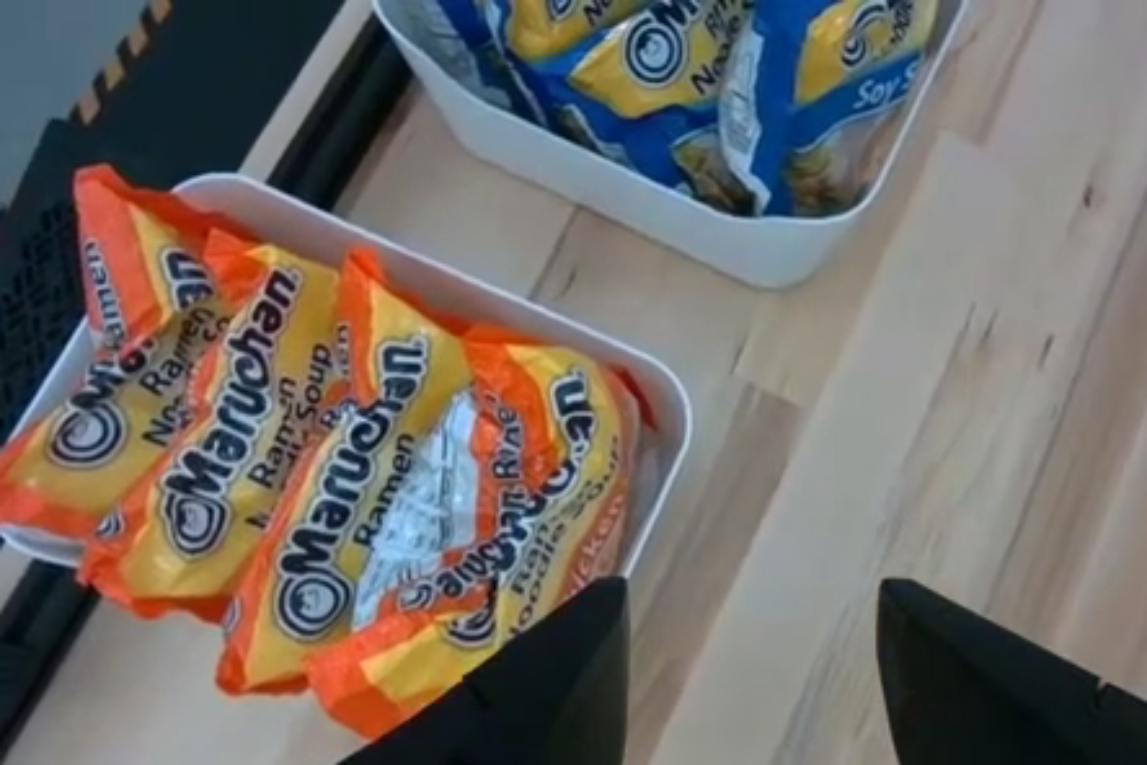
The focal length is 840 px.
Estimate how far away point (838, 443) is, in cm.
35.7
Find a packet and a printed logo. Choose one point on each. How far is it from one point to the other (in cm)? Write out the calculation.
Packet: at (827, 55), depth ≈ 24.4 cm
Printed logo: at (195, 507), depth ≈ 24.4 cm
Difference across the image ≈ 22.8 cm
Depth difference = 24.4 − 24.4 = 0.0 cm
Distance = √(difference across the image² + depth difference²) = √(22.8² + 0.0²) = 22.8 cm
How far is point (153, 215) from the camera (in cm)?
25.5
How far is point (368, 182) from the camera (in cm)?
36.8
